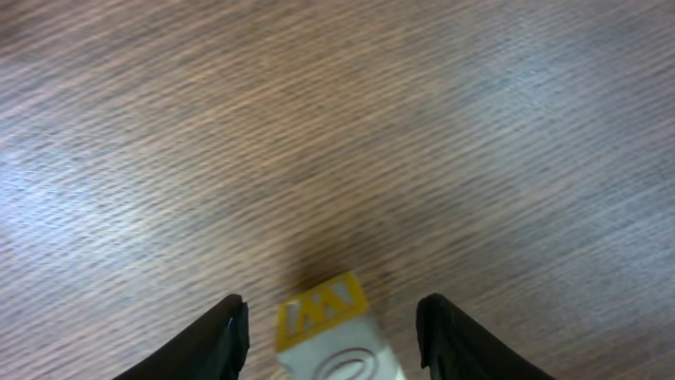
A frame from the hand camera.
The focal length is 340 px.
Operator: How far from the camera would you say the surface at <87, 175> is? Use a full sentence.
Robot: The distance from the camera to the surface at <87, 175> comes out to 11.0 cm.
Operator: Say the depth of the surface at <532, 297>. Use a full sentence.
Robot: The scene depth at the surface at <532, 297> is 13.7 cm.
Operator: dist the surface at <389, 158> to the surface at <87, 175>? Use a full sentence.
Robot: A straight line from the surface at <389, 158> to the surface at <87, 175> would be 10.0 cm long.
Operator: Given 8.3 cm, is the surface at <238, 212> nearer the camera than that? Reply YES or NO.
Robot: NO
Operator: Find the depth of the surface at <333, 76>. Use a full sentence.
Robot: The scene depth at the surface at <333, 76> is 11.5 cm.
Operator: How far back from the lens is the surface at <50, 83>? Use a full sentence.
Robot: From the lens, the surface at <50, 83> is about 10.5 cm away.
Operator: Tell me the distance between the camera and the surface at <287, 91>. Use a full sentence.
Robot: The surface at <287, 91> lies at roughly 11.4 cm from the camera.
